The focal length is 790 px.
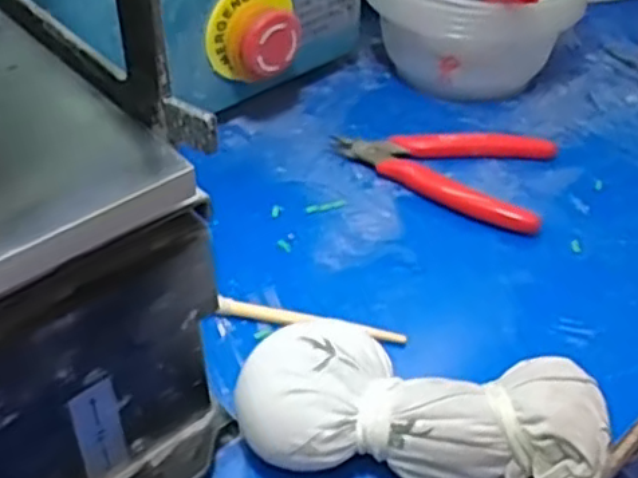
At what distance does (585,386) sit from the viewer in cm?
29.6

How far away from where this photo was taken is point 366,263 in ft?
1.276

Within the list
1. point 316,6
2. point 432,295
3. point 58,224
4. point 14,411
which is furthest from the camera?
point 316,6

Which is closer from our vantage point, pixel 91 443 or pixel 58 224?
pixel 58 224

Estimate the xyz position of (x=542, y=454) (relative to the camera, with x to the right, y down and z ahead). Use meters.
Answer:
(0.079, 0.076, 0.281)

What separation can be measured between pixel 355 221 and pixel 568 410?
0.163 meters

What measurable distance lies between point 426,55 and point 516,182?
0.097 m

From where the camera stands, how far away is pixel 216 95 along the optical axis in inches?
17.34

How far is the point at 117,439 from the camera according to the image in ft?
0.919

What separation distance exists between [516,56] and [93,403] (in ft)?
1.037

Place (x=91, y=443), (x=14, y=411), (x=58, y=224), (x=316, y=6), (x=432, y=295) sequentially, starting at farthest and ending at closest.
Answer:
(x=316, y=6), (x=432, y=295), (x=91, y=443), (x=14, y=411), (x=58, y=224)

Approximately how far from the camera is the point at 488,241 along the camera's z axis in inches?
15.75

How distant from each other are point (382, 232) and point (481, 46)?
0.427 ft

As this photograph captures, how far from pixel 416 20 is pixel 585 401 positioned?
253mm

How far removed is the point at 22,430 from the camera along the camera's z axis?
0.791 feet

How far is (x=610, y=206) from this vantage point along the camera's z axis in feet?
1.380

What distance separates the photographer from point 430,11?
447mm

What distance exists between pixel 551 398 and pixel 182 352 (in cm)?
13.0

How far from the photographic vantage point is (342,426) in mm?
288

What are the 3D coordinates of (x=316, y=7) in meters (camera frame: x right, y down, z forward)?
(-0.001, -0.137, 0.464)

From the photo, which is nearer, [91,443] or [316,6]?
[91,443]

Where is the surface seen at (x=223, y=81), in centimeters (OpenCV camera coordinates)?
(-5.3, -8.8, 44.0)

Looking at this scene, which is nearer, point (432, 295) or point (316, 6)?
point (432, 295)
